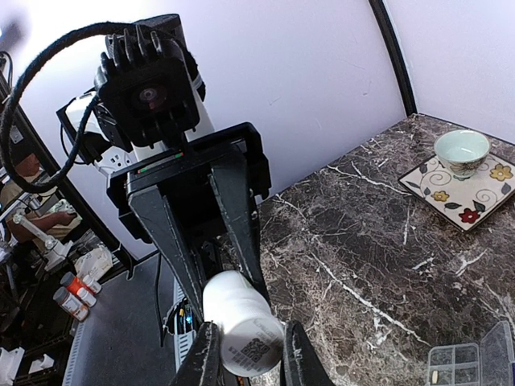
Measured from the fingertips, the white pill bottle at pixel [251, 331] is 1.0 cm away.
